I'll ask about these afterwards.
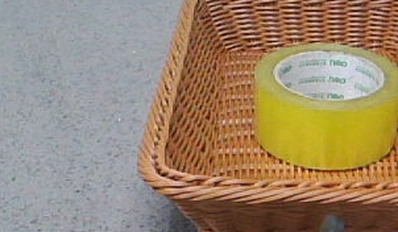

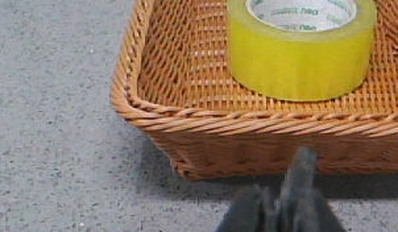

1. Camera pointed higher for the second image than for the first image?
no
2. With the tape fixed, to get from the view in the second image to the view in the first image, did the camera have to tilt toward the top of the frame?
yes
